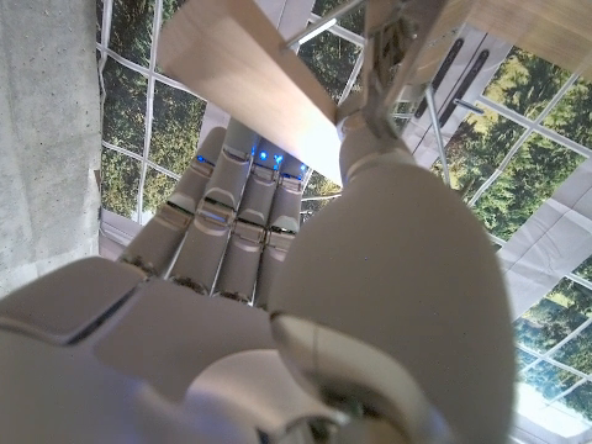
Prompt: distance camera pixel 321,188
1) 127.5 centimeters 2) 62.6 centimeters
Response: 2) 62.6 centimeters

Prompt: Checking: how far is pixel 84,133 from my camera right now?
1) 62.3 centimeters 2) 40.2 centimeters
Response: 1) 62.3 centimeters

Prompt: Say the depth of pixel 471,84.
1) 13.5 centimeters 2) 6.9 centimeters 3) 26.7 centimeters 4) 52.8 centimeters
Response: 4) 52.8 centimeters

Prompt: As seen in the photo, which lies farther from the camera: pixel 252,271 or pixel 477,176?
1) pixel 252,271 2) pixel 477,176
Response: 2) pixel 477,176

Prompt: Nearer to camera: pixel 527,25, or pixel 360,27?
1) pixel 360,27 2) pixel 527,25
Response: 2) pixel 527,25

